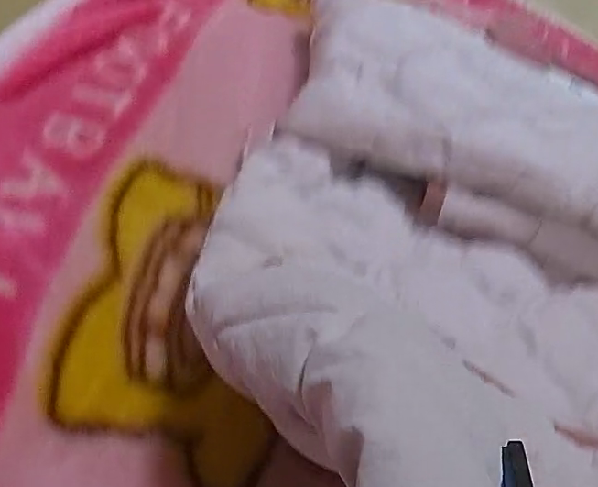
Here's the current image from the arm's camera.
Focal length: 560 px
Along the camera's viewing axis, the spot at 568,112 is 38.5 cm out.
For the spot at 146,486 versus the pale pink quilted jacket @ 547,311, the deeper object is the pale pink quilted jacket @ 547,311.
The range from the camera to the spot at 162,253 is 29.7 cm.
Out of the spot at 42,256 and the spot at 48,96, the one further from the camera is the spot at 48,96.
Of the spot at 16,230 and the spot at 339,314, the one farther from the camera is the spot at 16,230.
